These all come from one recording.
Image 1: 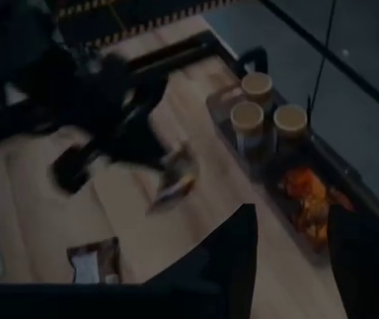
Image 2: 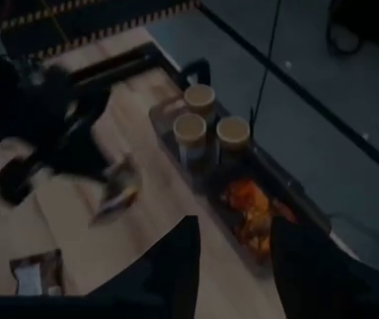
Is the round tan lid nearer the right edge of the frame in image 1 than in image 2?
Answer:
yes
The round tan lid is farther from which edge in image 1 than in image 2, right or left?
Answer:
left
